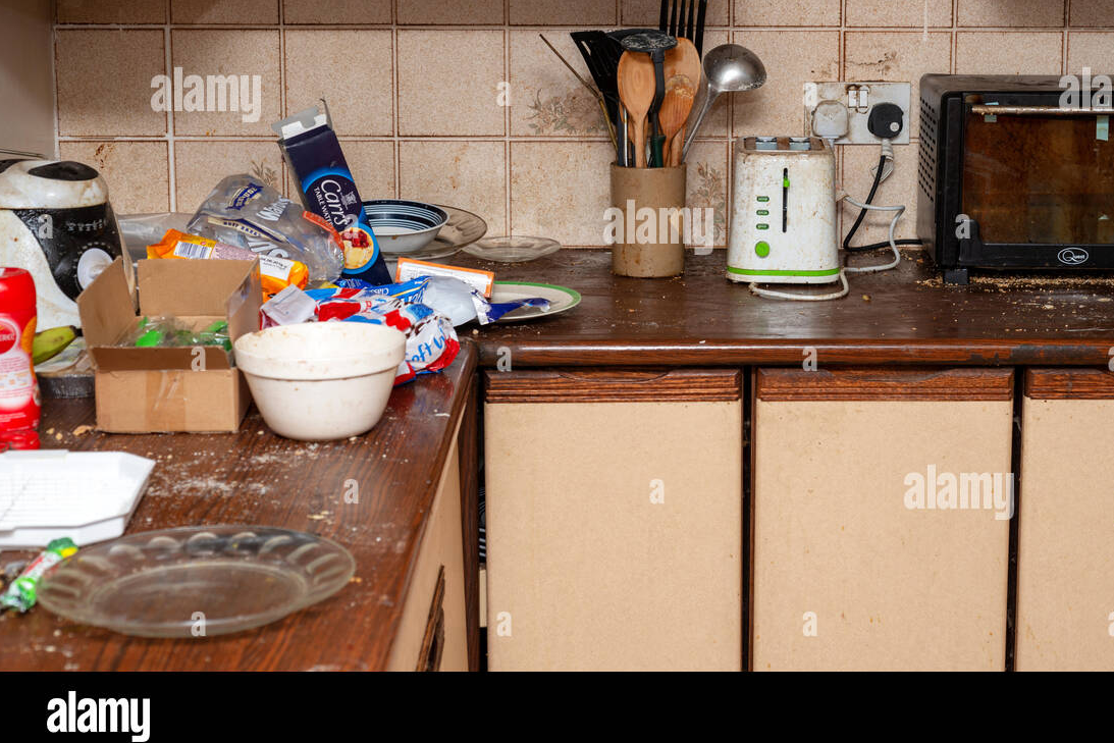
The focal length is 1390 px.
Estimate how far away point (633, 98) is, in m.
2.11
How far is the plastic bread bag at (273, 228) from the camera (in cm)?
192.1
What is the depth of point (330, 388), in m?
1.36
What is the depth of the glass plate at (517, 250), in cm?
235.5
